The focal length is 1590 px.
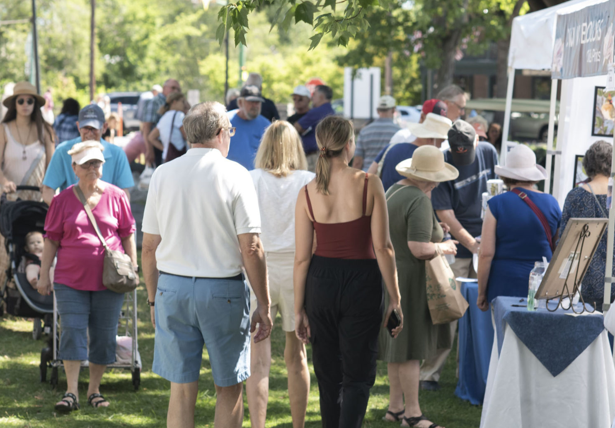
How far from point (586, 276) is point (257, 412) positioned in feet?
7.53

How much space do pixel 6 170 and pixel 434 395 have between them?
5160mm

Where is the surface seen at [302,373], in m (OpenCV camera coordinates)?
(-0.03, 0.97, 9.72)

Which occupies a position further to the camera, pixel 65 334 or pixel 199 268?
pixel 65 334

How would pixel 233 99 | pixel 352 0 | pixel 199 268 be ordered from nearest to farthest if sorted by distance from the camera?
1. pixel 199 268
2. pixel 352 0
3. pixel 233 99

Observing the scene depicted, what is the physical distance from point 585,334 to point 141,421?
11.5 ft

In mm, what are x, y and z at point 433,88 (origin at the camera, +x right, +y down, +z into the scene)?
(5074, -5082, 64169)

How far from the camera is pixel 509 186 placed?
10708 millimetres

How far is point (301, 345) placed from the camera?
9650 millimetres

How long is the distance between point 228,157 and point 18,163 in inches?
79.3

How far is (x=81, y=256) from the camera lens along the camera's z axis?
35.4 feet

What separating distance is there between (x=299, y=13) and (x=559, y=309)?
2393mm

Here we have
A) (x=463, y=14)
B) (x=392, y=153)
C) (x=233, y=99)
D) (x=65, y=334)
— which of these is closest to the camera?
(x=65, y=334)

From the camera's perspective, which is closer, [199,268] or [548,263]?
[199,268]

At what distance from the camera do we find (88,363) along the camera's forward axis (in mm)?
12099

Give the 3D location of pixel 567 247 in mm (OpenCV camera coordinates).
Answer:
(1396, 178, 8537)

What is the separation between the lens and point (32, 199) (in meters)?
14.8

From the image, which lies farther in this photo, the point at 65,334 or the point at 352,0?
the point at 65,334

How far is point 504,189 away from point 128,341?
3337mm

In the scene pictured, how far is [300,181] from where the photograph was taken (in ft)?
31.6

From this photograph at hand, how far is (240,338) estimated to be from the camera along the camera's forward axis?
26.3ft

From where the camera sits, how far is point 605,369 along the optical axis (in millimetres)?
8756

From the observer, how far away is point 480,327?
1172 cm
